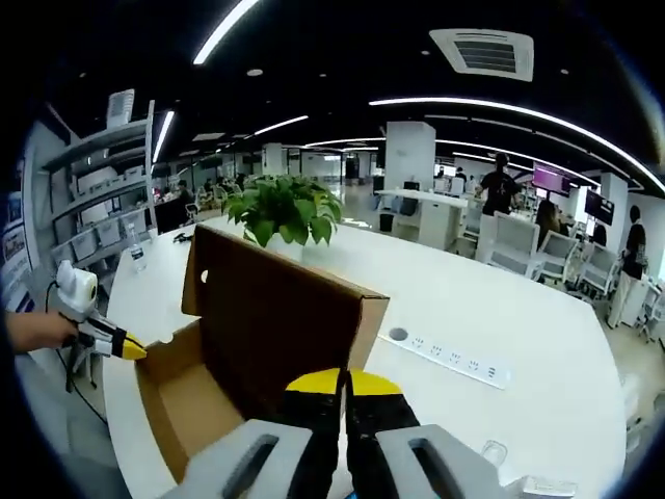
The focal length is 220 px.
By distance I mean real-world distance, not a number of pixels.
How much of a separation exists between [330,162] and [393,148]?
1.74 meters

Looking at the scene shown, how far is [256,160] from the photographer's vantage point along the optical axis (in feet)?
18.76

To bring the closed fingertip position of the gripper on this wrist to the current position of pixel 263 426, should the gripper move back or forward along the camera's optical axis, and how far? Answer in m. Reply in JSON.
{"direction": "back", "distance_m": 0.075}

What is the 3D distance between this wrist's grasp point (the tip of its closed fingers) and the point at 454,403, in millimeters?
273

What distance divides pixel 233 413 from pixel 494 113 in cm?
549.2

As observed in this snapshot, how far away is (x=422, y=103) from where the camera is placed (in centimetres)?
352.9

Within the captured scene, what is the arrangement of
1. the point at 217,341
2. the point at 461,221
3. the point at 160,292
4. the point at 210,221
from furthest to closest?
the point at 461,221 → the point at 210,221 → the point at 160,292 → the point at 217,341

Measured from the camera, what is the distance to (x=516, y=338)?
0.38m

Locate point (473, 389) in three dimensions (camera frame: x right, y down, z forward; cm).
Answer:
(22.5, 21.0, 28.7)

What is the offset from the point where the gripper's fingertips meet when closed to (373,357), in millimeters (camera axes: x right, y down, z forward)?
(45, 109, 248)

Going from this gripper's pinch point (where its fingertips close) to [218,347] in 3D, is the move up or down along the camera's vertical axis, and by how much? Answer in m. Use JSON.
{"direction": "down", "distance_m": 0.067}

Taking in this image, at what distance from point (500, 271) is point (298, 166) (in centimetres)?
598.1

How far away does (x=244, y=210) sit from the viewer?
0.59 meters

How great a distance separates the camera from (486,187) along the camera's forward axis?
2.05m

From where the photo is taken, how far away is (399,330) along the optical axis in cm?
44.4

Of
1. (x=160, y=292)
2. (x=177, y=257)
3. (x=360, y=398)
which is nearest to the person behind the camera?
(x=360, y=398)

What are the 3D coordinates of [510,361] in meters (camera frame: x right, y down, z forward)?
(0.347, 0.194, 0.325)

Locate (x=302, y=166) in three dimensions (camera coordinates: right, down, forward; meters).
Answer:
(-1.102, -2.798, 5.613)

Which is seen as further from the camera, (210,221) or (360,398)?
(210,221)

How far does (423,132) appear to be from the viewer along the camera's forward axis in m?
4.45

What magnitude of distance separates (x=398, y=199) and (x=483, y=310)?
14.785 ft

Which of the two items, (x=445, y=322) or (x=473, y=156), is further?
(x=473, y=156)

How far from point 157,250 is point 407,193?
341.7 centimetres

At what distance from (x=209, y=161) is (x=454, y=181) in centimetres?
674.3

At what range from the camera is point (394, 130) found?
4.78 meters

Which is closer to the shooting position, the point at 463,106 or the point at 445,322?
the point at 445,322

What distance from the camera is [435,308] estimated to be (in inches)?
20.15
